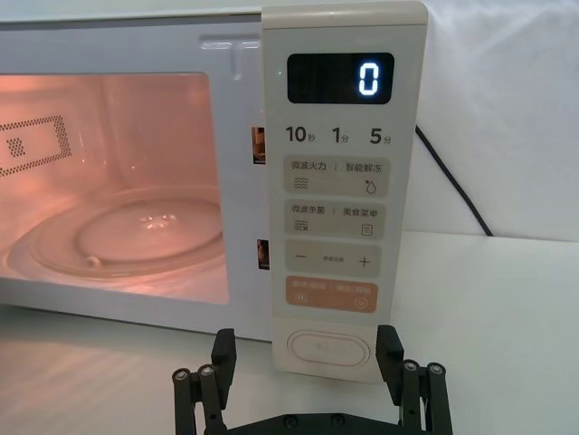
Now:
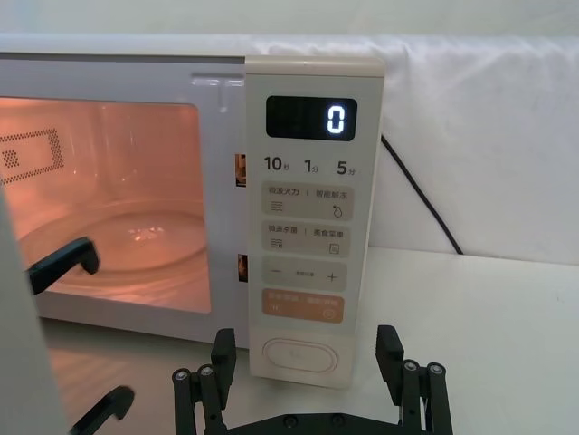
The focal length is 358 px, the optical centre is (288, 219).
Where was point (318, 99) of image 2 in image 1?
[348, 55]
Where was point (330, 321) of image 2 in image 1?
[362, 310]
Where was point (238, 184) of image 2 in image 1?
[256, 161]
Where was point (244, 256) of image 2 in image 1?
[264, 242]
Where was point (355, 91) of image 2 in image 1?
[391, 43]
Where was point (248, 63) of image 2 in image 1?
[265, 18]
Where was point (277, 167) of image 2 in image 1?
[300, 138]
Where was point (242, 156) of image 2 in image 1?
[260, 129]
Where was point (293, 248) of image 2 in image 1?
[320, 231]
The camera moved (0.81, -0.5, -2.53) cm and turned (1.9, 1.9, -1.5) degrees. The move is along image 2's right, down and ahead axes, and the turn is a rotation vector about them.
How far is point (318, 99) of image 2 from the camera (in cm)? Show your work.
Match in image 1: (348, 55)
Lens distortion: small
With the camera's turn undone = (348, 55) rotated by (-1.9, -1.9, 1.5) degrees = (339, 71)
Shift in y = 71 - 99 = -28 px
Pixels from centre = 71 - 219 = -148 px
Depth = (focal length * move down - pixels from centre * move ahead) / shift = (358 * (-0.5) - (-148) * (-2.53)) / (-28) = (-179 - 374.44) / (-28) = -553.44 / (-28) = 19.8 cm
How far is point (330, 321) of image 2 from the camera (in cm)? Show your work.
Match in image 1: (362, 310)
Lens distortion: small
With the camera's turn undone = (362, 310) rotated by (-1.9, -1.9, 1.5) degrees = (348, 324)
Shift in x = 348 - 330 = 18 px
Pixels from centre = 348 - 288 = 60 px
Depth = (focal length * move right - pixels from centre * move ahead) / shift = (358 * 0.81 - 60 * (-2.53)) / 18 = (289.98 - (-151.8)) / 18 = 441.78 / 18 = 24.5 cm
